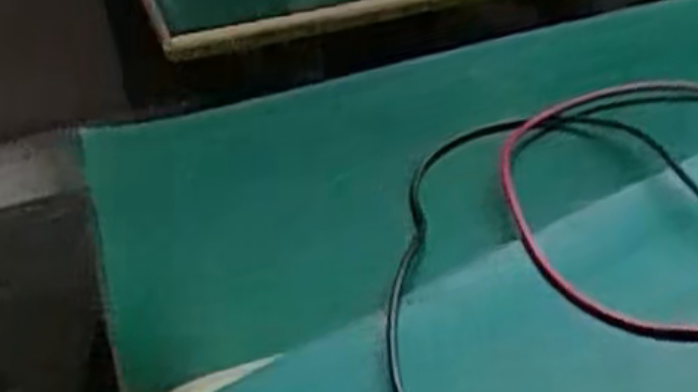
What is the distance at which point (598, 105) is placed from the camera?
1.708 ft

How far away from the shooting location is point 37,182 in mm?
1098

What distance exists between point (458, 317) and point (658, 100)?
0.18 metres

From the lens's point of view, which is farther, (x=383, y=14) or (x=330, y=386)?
(x=383, y=14)

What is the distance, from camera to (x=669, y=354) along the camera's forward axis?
40.2 cm

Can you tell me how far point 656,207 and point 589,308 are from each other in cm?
6.4

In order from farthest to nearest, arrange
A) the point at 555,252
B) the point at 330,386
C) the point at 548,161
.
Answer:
the point at 548,161
the point at 555,252
the point at 330,386

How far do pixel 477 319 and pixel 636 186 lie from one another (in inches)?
4.16

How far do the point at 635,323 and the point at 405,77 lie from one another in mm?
231

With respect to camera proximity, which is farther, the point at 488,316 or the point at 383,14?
the point at 383,14

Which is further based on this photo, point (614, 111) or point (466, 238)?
point (614, 111)

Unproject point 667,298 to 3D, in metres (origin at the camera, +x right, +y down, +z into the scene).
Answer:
(0.124, 0.040, 0.417)

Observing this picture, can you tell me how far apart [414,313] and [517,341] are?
41 mm

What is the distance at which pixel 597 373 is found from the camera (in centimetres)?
40.0

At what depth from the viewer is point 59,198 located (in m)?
1.10

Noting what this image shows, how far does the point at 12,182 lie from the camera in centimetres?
110.3

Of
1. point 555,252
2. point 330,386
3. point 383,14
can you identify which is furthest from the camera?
point 383,14

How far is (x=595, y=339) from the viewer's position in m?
0.41

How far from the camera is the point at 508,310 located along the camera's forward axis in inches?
16.59

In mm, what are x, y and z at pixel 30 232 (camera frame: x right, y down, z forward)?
(-323, 37, 1136)

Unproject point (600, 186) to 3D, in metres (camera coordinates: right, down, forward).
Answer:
(0.110, -0.004, 0.472)

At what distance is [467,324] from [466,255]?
34 millimetres
